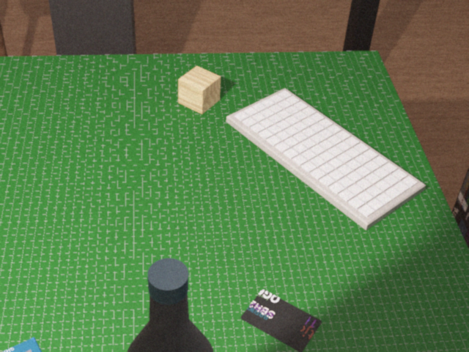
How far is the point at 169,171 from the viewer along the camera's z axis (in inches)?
40.56

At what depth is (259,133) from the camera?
1078mm

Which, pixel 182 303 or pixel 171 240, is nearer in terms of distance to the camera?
pixel 182 303

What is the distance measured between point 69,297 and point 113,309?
0.188ft

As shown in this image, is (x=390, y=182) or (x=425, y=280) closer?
(x=425, y=280)

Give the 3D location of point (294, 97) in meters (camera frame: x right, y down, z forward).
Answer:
(0.099, -0.131, 1.152)

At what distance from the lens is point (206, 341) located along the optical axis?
58.3 centimetres

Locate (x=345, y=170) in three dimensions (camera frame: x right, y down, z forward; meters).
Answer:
(0.164, -0.008, 1.025)

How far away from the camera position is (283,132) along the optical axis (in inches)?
42.66

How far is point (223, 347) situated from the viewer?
813mm

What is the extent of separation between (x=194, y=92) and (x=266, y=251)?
32.1 cm

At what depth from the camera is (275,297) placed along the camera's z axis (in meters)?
0.87

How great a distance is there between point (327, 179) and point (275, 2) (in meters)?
2.21

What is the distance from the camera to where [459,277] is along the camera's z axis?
90.8cm

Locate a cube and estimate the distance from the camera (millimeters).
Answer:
[199, 89], 1104 millimeters

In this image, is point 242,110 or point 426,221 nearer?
point 426,221

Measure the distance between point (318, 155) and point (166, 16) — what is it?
204.9 cm

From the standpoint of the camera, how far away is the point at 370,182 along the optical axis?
1.01m

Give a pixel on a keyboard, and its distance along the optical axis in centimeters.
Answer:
[327,158], 104.4 centimeters
